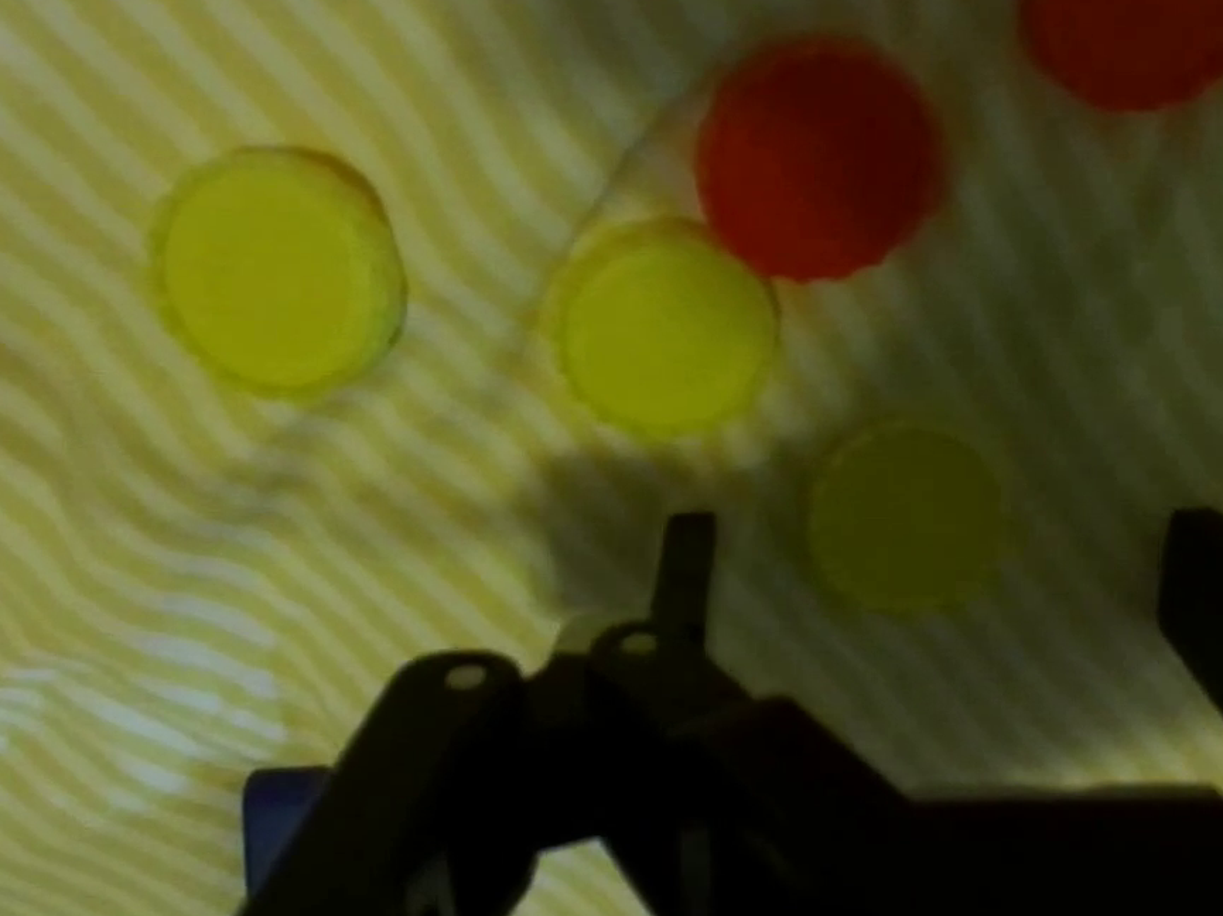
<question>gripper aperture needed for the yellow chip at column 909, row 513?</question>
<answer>3.2cm</answer>
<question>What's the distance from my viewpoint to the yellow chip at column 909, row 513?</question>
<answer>15.8cm</answer>
